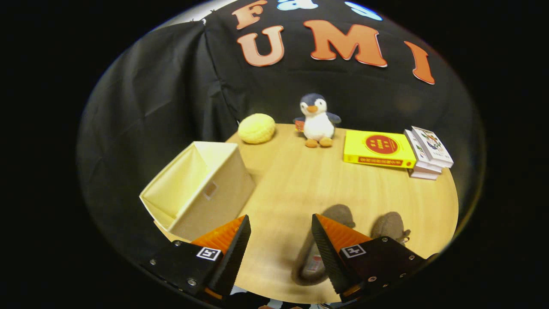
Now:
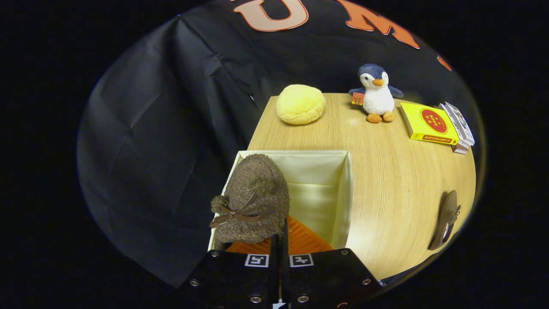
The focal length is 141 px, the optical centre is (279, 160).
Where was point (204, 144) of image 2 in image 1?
hidden
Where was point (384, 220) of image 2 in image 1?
[284, 221]
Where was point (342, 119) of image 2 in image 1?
[285, 143]
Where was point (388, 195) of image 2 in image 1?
[295, 200]
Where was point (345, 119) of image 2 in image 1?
[288, 143]
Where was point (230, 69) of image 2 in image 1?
[226, 95]
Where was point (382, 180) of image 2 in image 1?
[293, 188]
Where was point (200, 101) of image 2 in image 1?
[198, 116]
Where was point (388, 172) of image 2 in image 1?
[303, 183]
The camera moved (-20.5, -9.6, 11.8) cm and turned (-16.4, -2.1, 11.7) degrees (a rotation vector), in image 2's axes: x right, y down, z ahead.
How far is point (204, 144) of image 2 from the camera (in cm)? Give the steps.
Same point in image 1: hidden, so can't triangulate
Depth ≈ 79.2 cm
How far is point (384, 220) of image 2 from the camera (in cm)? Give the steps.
Same point in image 1: (284, 221)
Lens distortion: too large to triangulate
Depth ≈ 23.8 cm
